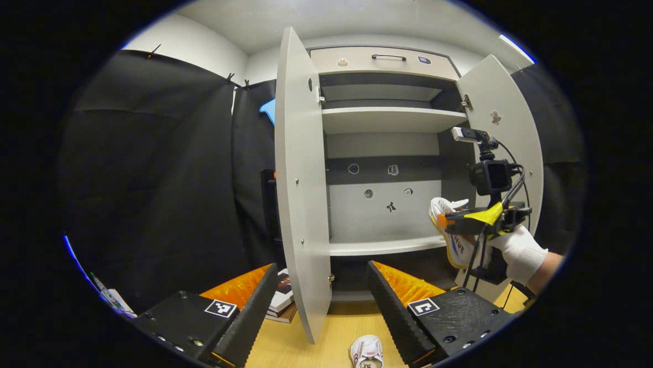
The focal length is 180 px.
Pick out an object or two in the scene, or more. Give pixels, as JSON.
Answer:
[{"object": "wooden floor", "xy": [305, 347]}]

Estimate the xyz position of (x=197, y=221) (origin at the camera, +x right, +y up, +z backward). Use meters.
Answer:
(-0.593, -0.191, -0.638)

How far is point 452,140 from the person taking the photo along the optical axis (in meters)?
0.494

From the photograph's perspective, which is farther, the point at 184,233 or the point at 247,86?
the point at 247,86

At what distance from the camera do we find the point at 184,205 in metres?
0.586

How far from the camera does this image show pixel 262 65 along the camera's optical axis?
1223mm

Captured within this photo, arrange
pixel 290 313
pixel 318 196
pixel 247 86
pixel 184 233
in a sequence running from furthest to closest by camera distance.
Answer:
1. pixel 247 86
2. pixel 184 233
3. pixel 290 313
4. pixel 318 196

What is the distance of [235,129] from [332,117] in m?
0.715

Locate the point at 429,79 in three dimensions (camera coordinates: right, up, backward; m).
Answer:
(0.341, 0.395, -0.412)

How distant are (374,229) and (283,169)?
544mm

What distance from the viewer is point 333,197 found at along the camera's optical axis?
2.141 ft

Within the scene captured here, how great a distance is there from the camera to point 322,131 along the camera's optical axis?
1.396ft

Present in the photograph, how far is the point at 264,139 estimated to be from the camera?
0.883m

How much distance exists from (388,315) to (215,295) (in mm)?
113

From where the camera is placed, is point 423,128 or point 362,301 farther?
point 423,128

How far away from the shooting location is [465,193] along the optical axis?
434mm

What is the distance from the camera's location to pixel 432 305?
0.059 metres

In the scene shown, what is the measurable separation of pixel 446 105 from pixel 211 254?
124.2cm
